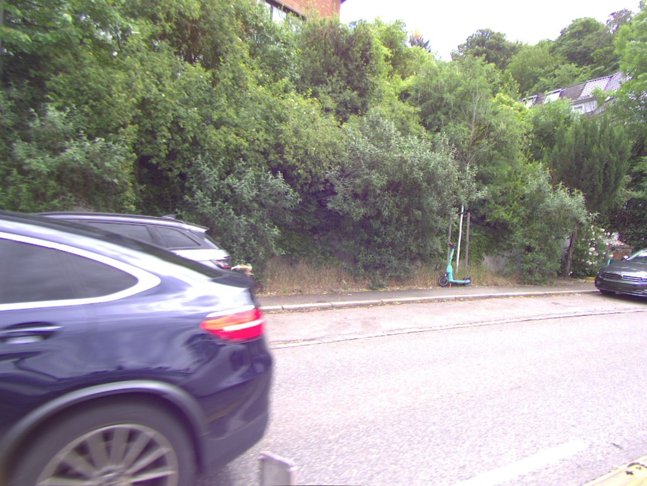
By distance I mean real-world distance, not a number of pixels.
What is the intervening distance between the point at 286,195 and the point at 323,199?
6.37 ft

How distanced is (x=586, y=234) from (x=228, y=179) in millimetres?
13131

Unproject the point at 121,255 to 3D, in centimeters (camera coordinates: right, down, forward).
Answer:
(-119, 7, 233)

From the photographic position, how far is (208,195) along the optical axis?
26.3 ft

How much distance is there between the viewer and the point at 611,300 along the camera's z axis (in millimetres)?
10090

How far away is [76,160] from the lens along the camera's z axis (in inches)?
239

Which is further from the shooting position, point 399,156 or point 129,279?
point 399,156

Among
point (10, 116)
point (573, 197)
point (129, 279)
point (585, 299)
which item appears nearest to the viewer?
point (129, 279)

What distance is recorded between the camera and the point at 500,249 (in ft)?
46.4

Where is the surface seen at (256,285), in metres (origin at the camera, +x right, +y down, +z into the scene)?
(-0.38, 0.23, 2.26)

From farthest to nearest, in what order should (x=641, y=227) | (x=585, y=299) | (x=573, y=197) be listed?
(x=641, y=227), (x=573, y=197), (x=585, y=299)

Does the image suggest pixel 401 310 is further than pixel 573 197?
No

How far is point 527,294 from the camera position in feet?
34.4

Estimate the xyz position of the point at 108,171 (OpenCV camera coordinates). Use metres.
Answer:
(-3.56, -1.13, 6.55)

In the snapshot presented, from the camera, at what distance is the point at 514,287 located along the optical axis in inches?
432

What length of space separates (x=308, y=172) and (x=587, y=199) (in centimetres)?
996

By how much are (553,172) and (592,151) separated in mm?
1241

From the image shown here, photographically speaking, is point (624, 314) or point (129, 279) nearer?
point (129, 279)

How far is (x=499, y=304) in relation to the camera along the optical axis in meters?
8.85

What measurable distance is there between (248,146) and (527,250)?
9.42 metres

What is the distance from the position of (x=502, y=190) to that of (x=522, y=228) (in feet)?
5.20

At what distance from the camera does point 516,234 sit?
40.9ft

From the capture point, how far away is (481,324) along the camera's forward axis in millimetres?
6935
